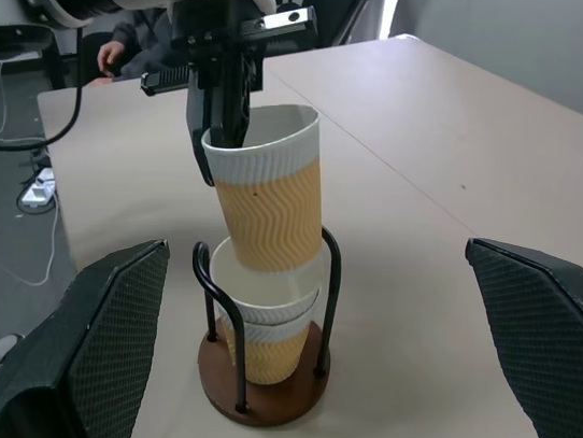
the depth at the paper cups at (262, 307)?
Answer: 23.6 centimetres
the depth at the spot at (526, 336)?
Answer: 8.3 centimetres
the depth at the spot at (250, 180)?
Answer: 20.5 centimetres
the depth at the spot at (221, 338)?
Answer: 33.4 centimetres
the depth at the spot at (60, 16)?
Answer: 29.3 centimetres
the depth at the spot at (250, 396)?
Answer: 30.0 centimetres
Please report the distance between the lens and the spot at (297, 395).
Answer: 30.4 centimetres
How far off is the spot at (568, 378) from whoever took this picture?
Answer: 7.1 centimetres
